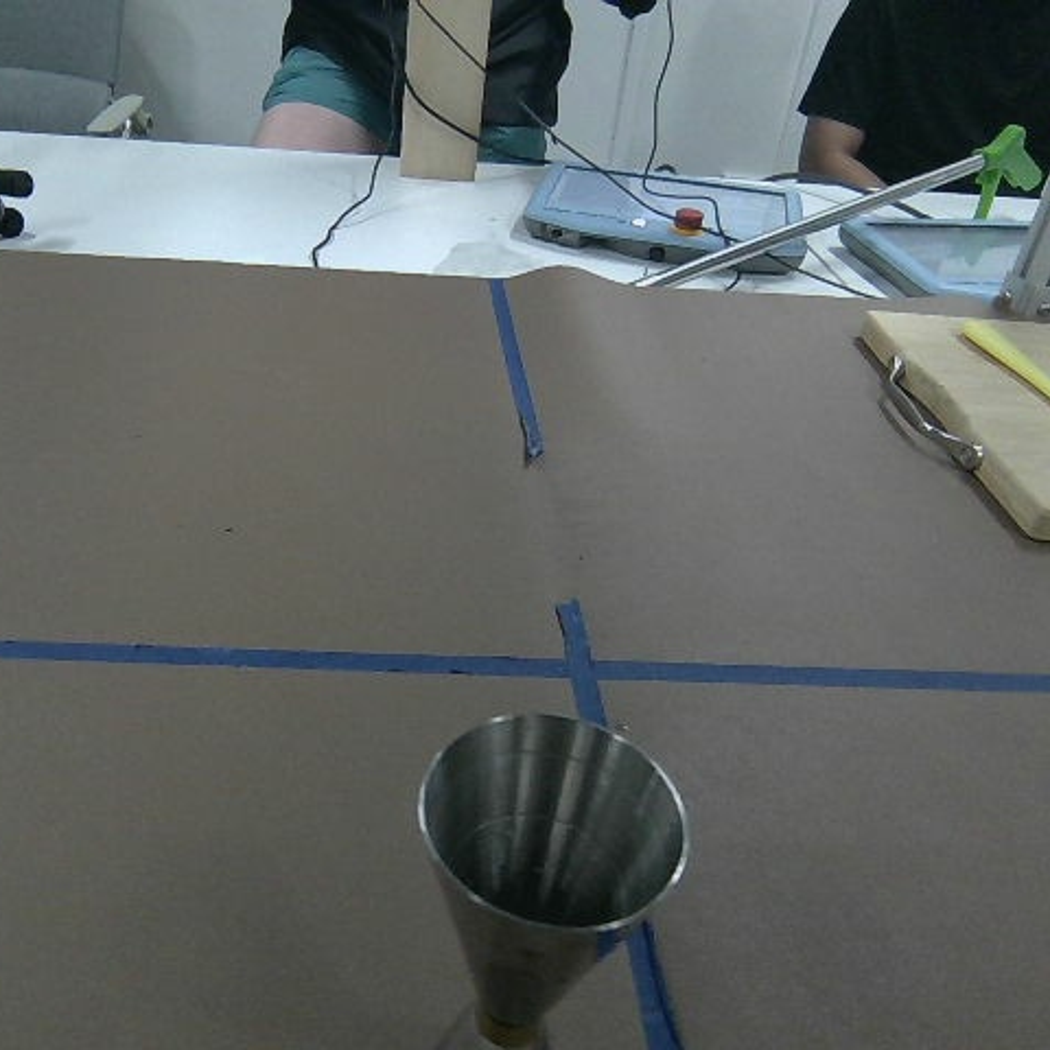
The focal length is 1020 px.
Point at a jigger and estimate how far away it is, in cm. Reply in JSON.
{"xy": [550, 819], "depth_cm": 20.7}
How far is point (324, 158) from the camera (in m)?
1.305
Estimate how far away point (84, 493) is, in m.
0.462
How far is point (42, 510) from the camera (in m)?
0.449
